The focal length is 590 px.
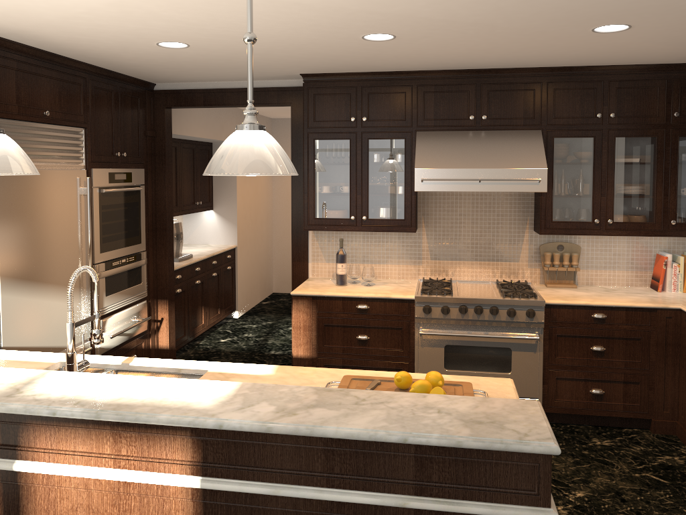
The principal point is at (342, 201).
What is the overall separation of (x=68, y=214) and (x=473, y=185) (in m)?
2.84

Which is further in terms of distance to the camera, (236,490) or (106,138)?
(106,138)

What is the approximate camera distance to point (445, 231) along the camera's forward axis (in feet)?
16.0

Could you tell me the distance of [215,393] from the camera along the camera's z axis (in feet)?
6.38

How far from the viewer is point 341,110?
4.69 m

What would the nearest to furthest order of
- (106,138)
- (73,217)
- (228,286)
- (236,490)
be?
(236,490), (73,217), (106,138), (228,286)

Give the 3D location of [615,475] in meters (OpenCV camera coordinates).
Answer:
(1.63, 1.64, 3.55)

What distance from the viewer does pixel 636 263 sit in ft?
15.3

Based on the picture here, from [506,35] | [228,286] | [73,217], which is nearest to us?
[506,35]

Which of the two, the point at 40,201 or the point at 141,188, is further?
the point at 141,188

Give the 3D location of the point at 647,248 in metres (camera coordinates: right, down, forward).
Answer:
(2.39, 0.37, 4.64)

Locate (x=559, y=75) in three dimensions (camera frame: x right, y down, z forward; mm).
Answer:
(1613, -938, 4402)

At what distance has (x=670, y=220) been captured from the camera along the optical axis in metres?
4.32

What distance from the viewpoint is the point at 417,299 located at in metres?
4.28

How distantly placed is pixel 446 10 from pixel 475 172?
1.64 m

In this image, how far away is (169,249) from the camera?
17.5 feet

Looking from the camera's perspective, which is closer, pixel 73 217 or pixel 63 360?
pixel 63 360

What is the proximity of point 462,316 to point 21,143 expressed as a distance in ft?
10.3

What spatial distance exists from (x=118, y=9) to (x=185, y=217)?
15.7ft

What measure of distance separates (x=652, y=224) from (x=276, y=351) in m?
3.62

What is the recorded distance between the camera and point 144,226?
200 inches

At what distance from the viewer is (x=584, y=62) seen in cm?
422

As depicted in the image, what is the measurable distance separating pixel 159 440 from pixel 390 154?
318 cm
